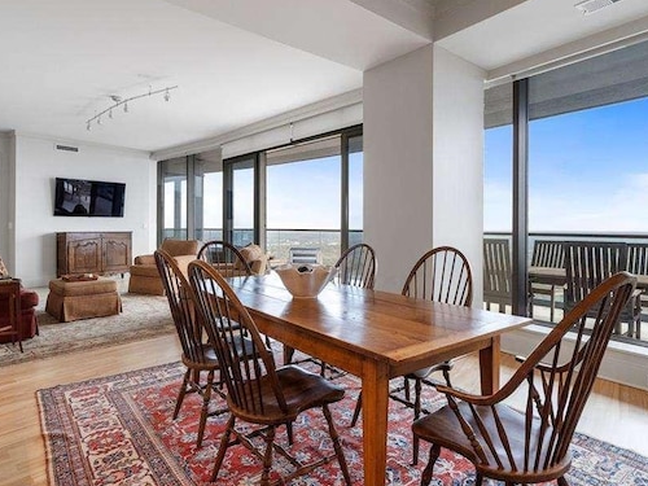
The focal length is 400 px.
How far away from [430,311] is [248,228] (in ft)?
17.8

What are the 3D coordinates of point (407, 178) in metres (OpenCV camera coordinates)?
(0.71, -0.55, 3.38)

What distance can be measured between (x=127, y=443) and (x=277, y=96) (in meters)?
4.15

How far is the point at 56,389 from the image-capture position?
2.77 m

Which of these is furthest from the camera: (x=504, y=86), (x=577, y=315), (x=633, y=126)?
(x=504, y=86)

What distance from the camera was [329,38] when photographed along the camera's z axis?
306cm

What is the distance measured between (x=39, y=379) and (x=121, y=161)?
20.5ft

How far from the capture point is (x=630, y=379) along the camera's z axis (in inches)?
109

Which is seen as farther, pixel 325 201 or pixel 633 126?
pixel 325 201

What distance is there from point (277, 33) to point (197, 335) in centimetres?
226

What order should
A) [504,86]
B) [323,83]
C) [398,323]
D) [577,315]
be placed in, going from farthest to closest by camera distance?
1. [323,83]
2. [504,86]
3. [398,323]
4. [577,315]

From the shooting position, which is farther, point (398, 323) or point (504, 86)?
point (504, 86)

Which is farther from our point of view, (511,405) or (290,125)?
(290,125)

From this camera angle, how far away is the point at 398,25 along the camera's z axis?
9.42 feet

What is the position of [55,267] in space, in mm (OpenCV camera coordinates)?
(-4954, 454, 7550)

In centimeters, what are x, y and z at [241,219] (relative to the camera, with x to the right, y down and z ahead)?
(-143, -41, 706)

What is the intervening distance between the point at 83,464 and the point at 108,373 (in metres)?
1.26

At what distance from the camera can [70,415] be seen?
7.80 feet

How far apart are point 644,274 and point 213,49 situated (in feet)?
13.4

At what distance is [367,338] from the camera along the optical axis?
1399 mm

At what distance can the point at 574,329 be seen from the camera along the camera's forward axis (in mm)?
3362

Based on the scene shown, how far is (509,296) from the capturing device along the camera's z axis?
368cm

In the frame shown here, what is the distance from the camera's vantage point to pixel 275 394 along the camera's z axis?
59.2 inches
